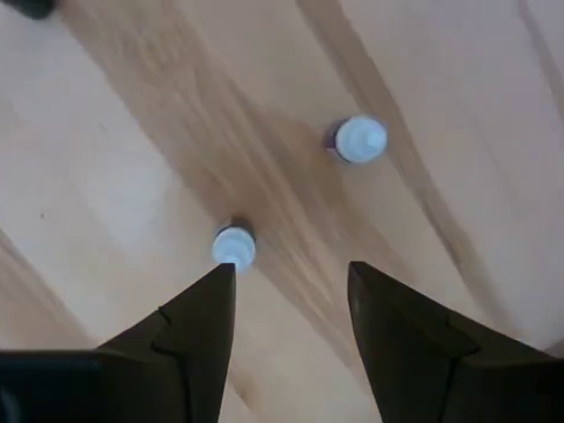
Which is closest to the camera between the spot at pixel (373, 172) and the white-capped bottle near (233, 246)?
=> the white-capped bottle near (233, 246)
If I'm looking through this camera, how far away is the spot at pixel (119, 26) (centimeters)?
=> 16.7 cm
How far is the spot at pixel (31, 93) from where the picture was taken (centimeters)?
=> 16.8 cm
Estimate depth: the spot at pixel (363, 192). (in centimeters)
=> 18.9 cm
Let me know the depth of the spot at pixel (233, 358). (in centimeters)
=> 19.8 cm
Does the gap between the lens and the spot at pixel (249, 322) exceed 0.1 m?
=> yes
